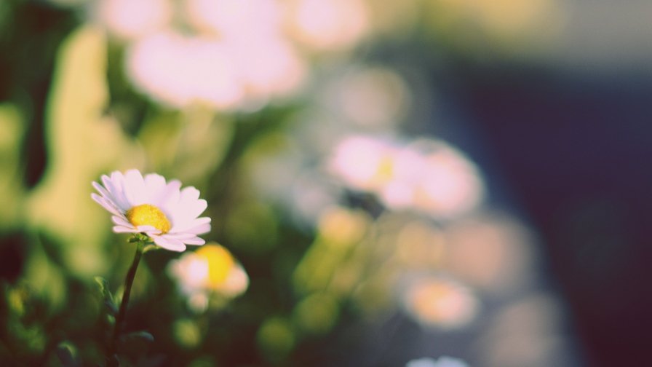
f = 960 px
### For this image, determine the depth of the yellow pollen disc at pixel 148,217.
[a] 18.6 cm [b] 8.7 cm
[a] 18.6 cm

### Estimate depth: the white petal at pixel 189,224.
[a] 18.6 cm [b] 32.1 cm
[a] 18.6 cm

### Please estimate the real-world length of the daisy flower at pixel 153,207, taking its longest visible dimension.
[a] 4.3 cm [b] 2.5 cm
[b] 2.5 cm

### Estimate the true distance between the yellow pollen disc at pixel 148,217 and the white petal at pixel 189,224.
0.8 cm

